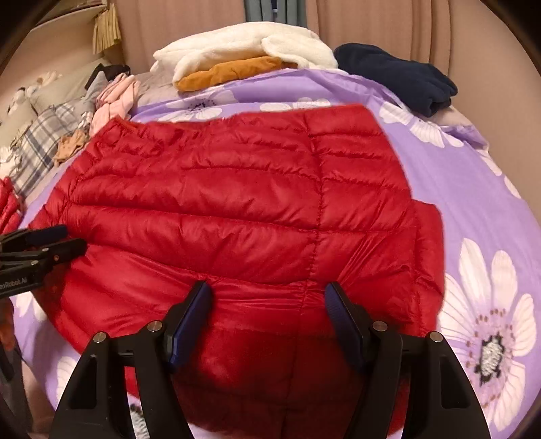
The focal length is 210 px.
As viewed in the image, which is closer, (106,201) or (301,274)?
(301,274)

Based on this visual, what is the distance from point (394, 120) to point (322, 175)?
0.34m

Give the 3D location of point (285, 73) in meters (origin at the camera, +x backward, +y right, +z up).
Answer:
(-0.368, 0.037, 0.356)

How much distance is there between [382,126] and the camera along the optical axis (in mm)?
309

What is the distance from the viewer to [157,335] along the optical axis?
0.07 meters

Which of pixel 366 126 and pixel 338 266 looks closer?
pixel 338 266

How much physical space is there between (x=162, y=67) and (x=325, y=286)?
2.404 ft

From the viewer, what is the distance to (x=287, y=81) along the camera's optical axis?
37.4cm

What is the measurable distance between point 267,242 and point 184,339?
69 millimetres

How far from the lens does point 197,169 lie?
5.64 inches

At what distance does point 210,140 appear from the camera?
163 millimetres

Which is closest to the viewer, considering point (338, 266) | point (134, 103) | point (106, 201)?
point (338, 266)

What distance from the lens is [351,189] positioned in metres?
0.13

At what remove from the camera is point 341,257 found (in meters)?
0.12

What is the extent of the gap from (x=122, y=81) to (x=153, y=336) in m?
0.84

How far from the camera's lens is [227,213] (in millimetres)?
128

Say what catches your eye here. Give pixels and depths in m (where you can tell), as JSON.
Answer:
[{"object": "white fleece", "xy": [243, 47]}, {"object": "orange garment", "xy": [233, 76], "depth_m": 0.400}, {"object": "navy garment", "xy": [399, 74], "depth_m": 0.284}, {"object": "plaid cloth", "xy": [37, 149]}]

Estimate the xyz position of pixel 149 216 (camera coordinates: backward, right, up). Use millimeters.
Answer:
(-131, -84, 12)
